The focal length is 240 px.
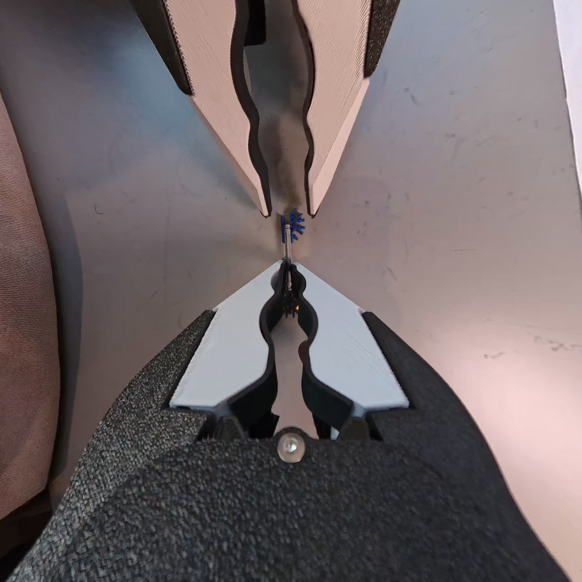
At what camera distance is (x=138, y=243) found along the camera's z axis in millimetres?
163

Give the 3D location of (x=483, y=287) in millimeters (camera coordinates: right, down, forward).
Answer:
(121, -2, 154)

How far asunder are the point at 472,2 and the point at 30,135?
28.9 cm

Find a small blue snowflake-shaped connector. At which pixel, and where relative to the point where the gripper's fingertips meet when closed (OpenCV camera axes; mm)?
(296, 225), offset (3, -27, 2)

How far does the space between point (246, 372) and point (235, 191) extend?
0.126m

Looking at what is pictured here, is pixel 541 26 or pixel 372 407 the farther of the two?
pixel 541 26

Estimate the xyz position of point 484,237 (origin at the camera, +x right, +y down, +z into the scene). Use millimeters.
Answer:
(121, -33, 152)

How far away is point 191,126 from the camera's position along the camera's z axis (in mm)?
157

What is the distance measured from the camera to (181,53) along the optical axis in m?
0.089

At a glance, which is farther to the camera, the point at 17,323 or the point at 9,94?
the point at 9,94

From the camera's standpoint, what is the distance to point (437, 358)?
15.8 centimetres

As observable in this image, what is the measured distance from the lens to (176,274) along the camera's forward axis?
16.3 cm

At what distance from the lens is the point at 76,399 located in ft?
0.562

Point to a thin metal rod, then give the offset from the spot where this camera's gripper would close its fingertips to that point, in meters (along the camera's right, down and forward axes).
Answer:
(287, 244), offset (-0.002, -0.015, 0.001)

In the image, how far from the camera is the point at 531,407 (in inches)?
6.14

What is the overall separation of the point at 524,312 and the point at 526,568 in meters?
0.160

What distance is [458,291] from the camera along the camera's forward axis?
15.4 cm

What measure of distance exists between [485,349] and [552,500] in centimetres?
10.9

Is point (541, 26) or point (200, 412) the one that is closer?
point (200, 412)

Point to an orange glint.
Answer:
[297, 308]
